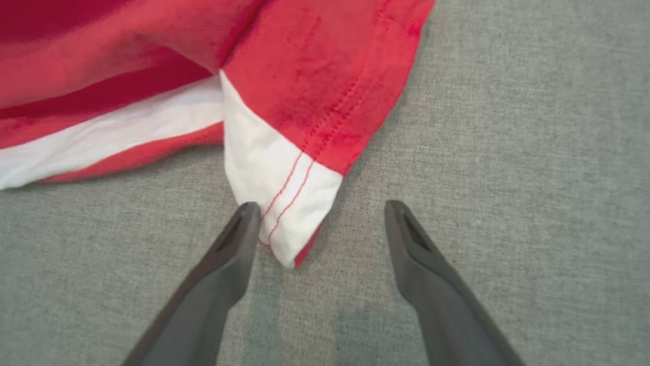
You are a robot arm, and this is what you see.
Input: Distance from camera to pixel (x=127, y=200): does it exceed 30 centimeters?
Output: no
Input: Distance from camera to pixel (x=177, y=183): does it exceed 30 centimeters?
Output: no
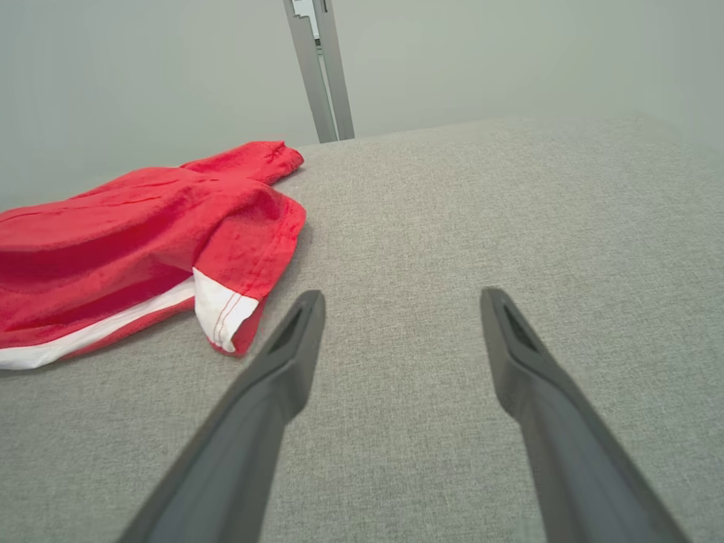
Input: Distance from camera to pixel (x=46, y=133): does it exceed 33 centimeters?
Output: yes
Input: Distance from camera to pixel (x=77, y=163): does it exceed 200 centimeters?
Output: no
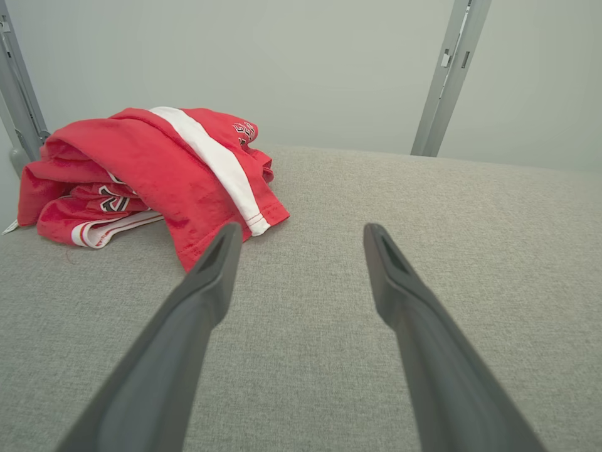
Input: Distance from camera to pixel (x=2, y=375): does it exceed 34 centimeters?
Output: no
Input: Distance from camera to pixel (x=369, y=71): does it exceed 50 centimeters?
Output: yes
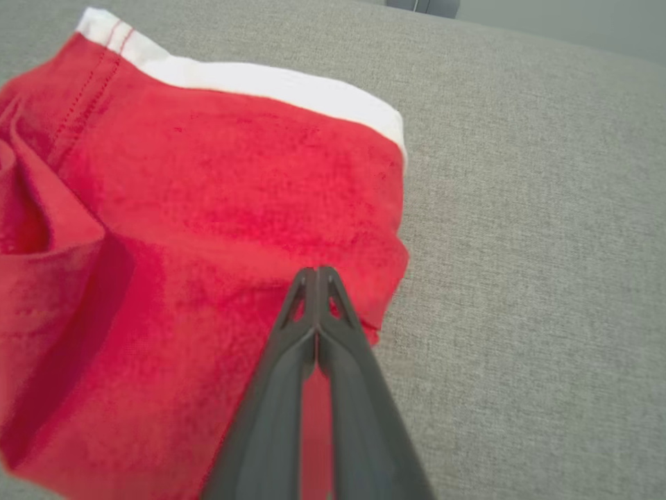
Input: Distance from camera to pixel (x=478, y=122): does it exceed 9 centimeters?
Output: yes
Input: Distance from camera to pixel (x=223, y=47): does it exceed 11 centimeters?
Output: yes
